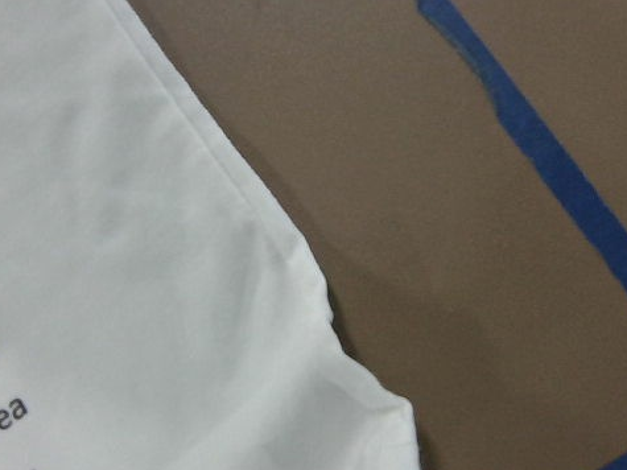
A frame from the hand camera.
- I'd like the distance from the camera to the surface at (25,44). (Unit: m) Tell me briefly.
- The surface at (25,44) is at a depth of 0.209 meters.
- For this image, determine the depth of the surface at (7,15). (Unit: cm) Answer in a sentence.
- Relative to the camera, the surface at (7,15) sits at a depth of 21.1 centimeters.
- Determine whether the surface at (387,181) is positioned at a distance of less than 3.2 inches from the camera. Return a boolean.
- False
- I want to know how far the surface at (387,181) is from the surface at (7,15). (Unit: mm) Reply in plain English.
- Straight-line distance, the surface at (387,181) to the surface at (7,15): 145 millimeters.
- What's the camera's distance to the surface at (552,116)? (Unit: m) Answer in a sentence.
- Seen from the camera, the surface at (552,116) lies at a depth of 0.175 meters.
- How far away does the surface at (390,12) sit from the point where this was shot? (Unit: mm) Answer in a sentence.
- The distance from the camera to the surface at (390,12) is 185 millimeters.
